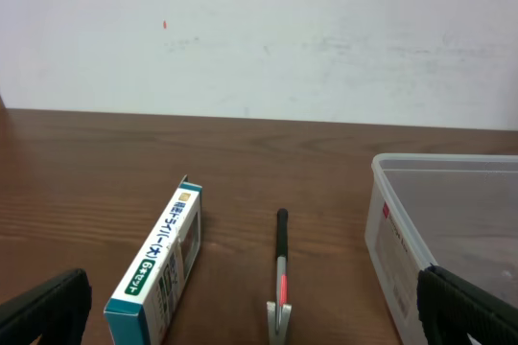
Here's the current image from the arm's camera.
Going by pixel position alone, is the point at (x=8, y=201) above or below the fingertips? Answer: Above.
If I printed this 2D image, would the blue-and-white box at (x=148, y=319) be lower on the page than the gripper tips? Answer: Yes.
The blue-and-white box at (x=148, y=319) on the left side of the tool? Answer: Yes.
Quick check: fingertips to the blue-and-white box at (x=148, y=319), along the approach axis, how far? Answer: About 6.6 centimetres.
